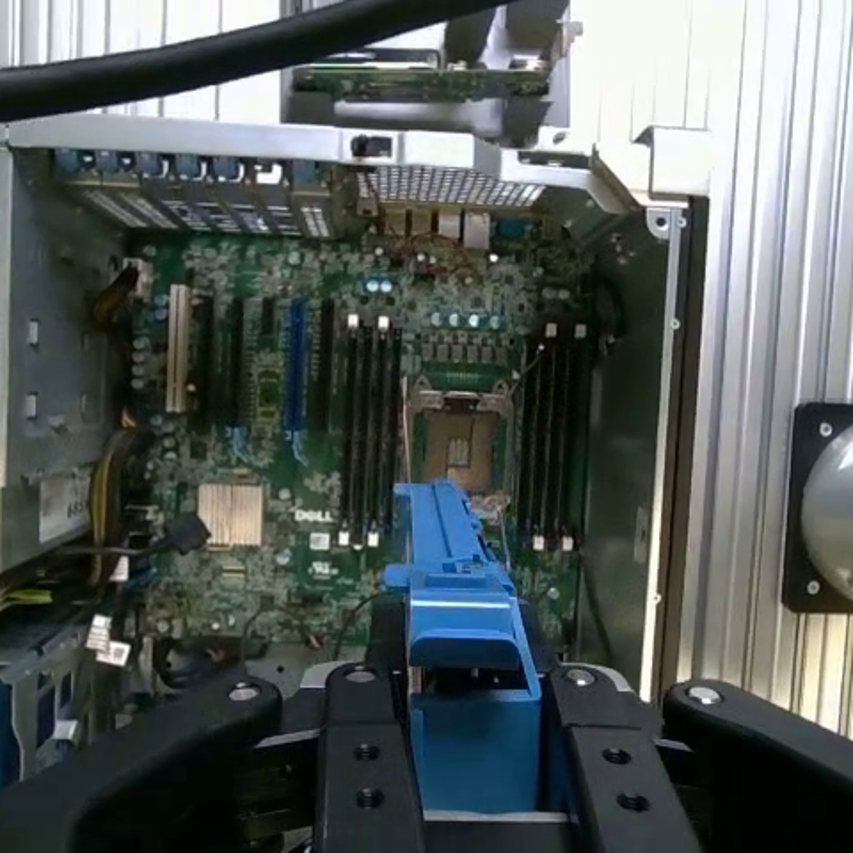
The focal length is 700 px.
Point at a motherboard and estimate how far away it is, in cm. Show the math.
Pixel: (311, 374)
Edge pixels: (358, 239), (364, 600)
Span in the image = √((364 − 358)² + (600 − 239)²) = 361 px
Physical span ≈ 25.5 cm
Depth = focal length × physical span ÷ span in the image = 700 × 25.5 ÷ 361 = 49.4 cm
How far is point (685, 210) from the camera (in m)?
0.344
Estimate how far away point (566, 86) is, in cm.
50.5
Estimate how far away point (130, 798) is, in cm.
8.3
